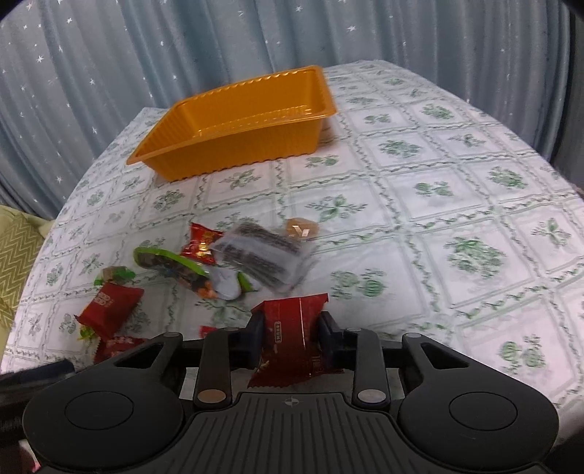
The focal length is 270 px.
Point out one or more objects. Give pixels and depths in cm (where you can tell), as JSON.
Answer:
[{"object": "empty orange tray", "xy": [175, 120], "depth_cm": 40.3}, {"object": "green zigzag cushion", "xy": [15, 248]}, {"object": "clear striped packet", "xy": [262, 255]}, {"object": "green-edged packet", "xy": [172, 264], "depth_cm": 20.6}, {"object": "small brown candy", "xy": [301, 228], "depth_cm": 21.2}, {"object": "dark red snack packet", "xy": [292, 328], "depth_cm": 12.8}]

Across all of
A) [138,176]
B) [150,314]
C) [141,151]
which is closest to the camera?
[150,314]

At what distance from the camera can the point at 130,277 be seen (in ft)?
0.810

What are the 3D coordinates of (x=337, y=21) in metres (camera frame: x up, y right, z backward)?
(0.667, 0.133, -0.570)

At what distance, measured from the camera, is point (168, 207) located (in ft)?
1.040

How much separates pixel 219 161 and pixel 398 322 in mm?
277

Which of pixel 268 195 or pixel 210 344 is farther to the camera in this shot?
pixel 268 195

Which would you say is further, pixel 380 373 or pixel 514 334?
pixel 514 334

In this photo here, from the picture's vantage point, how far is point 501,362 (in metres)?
0.125

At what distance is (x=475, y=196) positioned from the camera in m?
0.220

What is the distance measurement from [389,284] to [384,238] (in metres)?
0.045

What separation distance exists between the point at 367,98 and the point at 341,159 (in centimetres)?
21.0

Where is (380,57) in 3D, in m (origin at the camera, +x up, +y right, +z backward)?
(0.592, 0.272, -0.641)

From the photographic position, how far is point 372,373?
0.217 ft

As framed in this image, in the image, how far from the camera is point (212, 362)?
0.072 meters

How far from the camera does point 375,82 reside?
468mm

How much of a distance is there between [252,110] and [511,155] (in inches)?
16.27

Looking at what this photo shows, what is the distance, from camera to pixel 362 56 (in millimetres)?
641
